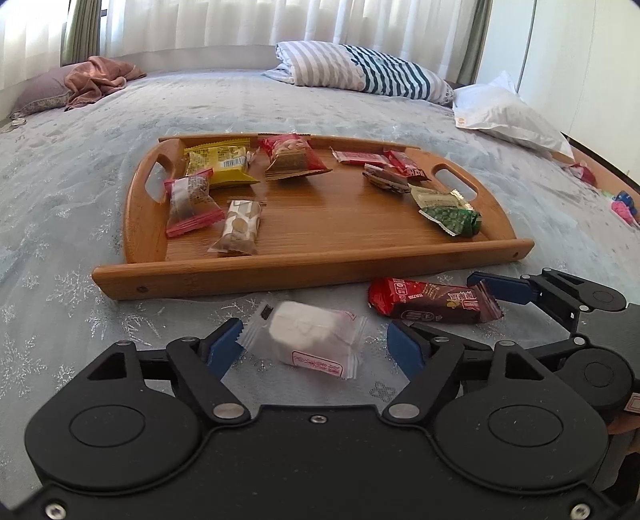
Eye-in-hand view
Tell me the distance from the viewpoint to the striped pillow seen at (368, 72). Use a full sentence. The distance between the lens and the striped pillow seen at (368, 72) is 113.3cm.
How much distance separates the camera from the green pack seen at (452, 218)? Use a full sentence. Relative to the camera, the green pack seen at (452, 218) sits at a depth of 25.6cm.
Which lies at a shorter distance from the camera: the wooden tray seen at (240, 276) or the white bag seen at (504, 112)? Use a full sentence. In this photo, of the wooden tray seen at (240, 276) and the white bag seen at (504, 112), the one closer to the camera is the wooden tray.
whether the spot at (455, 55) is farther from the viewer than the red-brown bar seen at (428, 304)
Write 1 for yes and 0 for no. 1
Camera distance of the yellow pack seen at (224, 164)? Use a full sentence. Looking through the camera, the yellow pack seen at (224, 164) is about 27.1cm away.
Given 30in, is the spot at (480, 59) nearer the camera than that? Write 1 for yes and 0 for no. 0
